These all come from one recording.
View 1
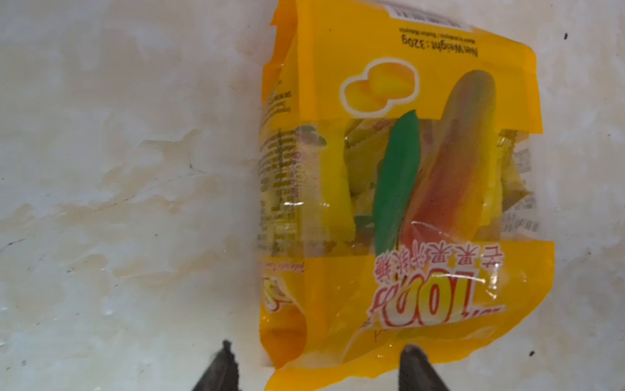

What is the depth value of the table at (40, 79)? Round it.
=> roughly 0.17 m
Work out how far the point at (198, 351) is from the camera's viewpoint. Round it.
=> roughly 0.18 m
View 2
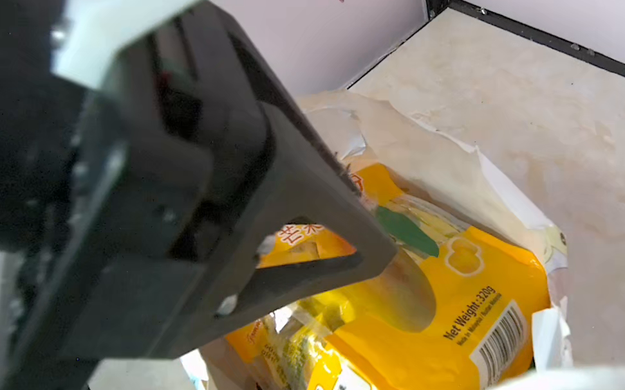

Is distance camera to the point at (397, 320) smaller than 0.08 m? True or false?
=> false
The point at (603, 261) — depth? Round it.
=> roughly 0.38 m
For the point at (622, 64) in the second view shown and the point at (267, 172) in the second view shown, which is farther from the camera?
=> the point at (622, 64) in the second view shown
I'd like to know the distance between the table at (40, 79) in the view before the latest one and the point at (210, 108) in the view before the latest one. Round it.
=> roughly 0.08 m
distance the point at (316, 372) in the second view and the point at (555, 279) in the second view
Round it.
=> roughly 0.11 m
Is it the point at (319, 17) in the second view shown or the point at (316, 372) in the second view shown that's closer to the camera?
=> the point at (316, 372) in the second view shown
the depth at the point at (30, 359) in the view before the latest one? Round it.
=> roughly 0.16 m
